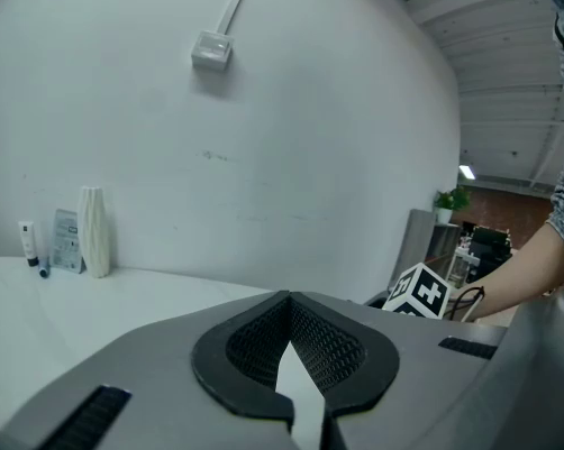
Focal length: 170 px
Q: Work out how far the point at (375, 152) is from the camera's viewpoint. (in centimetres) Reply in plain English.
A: Somewhere near 57.7 centimeters.
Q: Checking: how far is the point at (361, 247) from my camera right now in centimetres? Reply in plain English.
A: Approximately 68.0 centimeters.
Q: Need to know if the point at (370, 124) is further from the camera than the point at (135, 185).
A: Yes
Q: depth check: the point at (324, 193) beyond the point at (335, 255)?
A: No
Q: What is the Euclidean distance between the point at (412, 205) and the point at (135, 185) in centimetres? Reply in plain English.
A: Just about 116.7 centimeters.
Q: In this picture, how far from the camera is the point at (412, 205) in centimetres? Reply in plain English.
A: The point at (412, 205) sits about 79.2 centimeters away.
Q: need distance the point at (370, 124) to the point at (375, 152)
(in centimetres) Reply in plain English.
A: Close to 11.2 centimeters.
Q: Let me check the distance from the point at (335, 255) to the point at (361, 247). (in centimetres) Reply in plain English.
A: About 14.4 centimeters.
